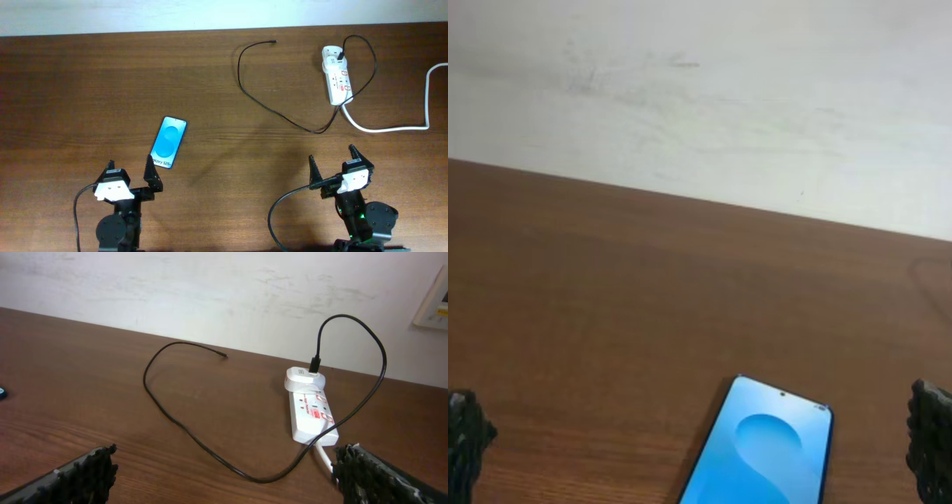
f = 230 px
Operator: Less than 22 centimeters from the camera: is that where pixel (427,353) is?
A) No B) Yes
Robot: A) No
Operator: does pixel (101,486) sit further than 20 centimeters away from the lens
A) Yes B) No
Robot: B) No
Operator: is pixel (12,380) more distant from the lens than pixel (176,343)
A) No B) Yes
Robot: A) No
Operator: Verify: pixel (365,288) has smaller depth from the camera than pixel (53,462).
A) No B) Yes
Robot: A) No
